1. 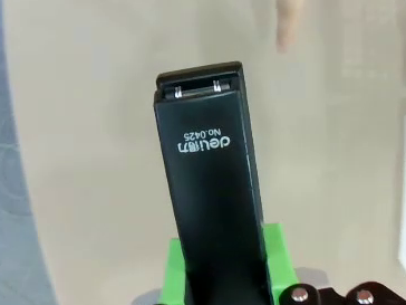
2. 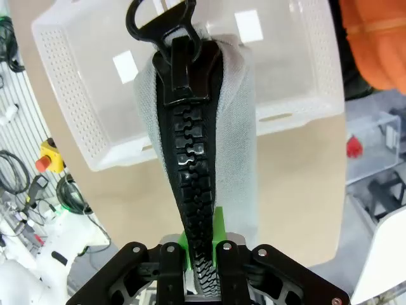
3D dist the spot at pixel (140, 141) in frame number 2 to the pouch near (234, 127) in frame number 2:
307 millimeters
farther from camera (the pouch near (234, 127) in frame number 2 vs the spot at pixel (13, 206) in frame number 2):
The spot at pixel (13, 206) in frame number 2
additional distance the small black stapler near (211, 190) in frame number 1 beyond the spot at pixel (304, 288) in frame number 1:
21 millimeters
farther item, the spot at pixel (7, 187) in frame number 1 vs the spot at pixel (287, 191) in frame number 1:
The spot at pixel (7, 187) in frame number 1
